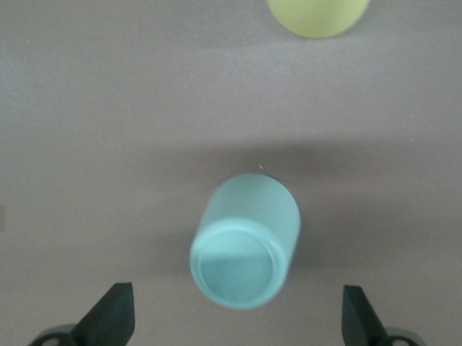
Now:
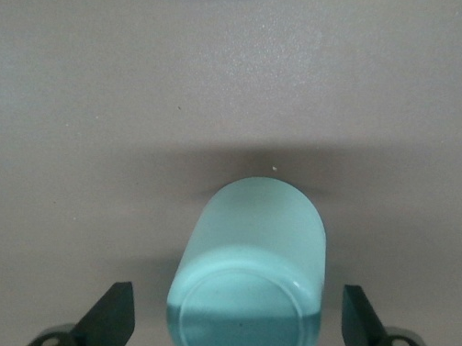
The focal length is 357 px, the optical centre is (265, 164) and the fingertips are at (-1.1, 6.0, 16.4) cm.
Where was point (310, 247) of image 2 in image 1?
[286, 221]
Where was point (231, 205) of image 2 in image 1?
[230, 194]
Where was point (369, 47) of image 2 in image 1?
[326, 78]
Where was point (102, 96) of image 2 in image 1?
[134, 118]
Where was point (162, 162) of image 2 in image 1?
[179, 164]
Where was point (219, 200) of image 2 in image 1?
[221, 191]
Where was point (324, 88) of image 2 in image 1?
[295, 108]
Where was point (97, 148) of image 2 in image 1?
[131, 155]
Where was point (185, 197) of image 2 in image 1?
[197, 190]
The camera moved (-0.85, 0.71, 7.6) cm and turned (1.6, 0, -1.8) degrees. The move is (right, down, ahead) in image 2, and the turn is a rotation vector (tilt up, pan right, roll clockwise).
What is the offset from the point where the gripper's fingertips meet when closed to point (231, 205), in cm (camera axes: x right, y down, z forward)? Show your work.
Same point in image 1: (230, 194)
Lens distortion: small
Without the rotation = (230, 194) rotated by (-1.6, 0, 1.8) degrees = (229, 203)
Disparity in x = 229 - 231 = -2 px, too small to triangulate
Estimated depth ~ 16.4 cm
Right of the camera = (x - centre x) * depth / focal length = (231 - 265) * 16.4 / 357 = -1.6 cm
Down from the camera = (y - centre y) * depth / focal length = (205 - 164) * 16.4 / 357 = 1.9 cm
From the fingertips = (right, down, depth) - fingertips = (-1.6, 1.9, 16.4) - (-1.1, 6.0, 16.4) = (-0.5, -4.1, 0.0) cm
Would the fingertips close on that exact spot? no
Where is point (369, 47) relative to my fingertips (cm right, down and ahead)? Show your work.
Same point in image 1: (326, 78)
Lens distortion: small
Without the rotation = (326, 78) rotated by (-1.6, 0, 1.8) degrees = (328, 90)
Disparity in y = 90 - 47 = 43 px
Pixels from centre = 90 - 164 = -74 px
Depth = (focal length * move down - pixels from centre * move ahead) / disparity = (357 * 0.71 - (-74) * 7.6) / 43 = (253.47 - (-562.4)) / 43 = 815.87 / 43 = 19.0 cm
Right of the camera = (x - centre x) * depth / focal length = (369 - 265) * 19.0 / 357 = 5.5 cm
Down from the camera = (y - centre y) * depth / focal length = (47 - 164) * 19.0 / 357 = -6.2 cm
From the fingertips = (right, down, depth) - fingertips = (5.5, -6.2, 19.0) - (-1.1, 6.0, 16.4) = (6.6, -12.2, 2.6) cm
Would the fingertips close on that exact spot? no
